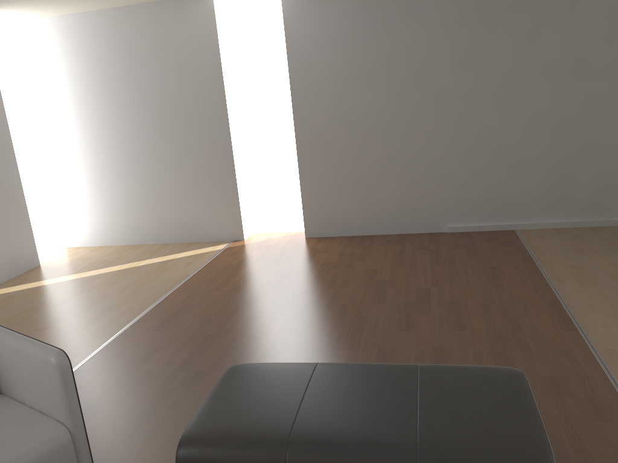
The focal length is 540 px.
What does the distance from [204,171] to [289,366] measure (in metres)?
3.91

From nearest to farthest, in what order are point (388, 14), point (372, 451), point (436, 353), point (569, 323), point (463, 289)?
point (372, 451)
point (436, 353)
point (569, 323)
point (463, 289)
point (388, 14)

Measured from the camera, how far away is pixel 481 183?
17.5 ft

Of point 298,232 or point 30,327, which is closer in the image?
point 30,327

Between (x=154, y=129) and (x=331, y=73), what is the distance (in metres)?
2.04

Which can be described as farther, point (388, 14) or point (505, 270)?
point (388, 14)

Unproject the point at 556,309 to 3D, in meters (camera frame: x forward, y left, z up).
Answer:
(3.45, -1.60, -0.50)

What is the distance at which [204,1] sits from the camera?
5.42m

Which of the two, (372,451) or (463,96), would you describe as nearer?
(372,451)

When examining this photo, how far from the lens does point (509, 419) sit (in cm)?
183

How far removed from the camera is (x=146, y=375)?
3118 mm

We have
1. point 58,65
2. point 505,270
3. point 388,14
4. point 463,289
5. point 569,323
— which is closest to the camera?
point 569,323

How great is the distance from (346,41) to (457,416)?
13.8 feet

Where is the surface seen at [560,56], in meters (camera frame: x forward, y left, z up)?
(4.90, -2.31, 1.60)

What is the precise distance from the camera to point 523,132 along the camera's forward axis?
513cm

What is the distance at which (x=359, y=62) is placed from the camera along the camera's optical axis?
526 cm

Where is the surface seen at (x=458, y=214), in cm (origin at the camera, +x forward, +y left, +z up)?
(545, -152, 17)

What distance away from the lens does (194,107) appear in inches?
225

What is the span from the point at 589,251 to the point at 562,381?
2.23m

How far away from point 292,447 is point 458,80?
13.9 feet

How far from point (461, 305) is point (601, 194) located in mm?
2442

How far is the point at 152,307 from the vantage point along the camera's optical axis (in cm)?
419

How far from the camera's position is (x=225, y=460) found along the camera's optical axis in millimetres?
1855
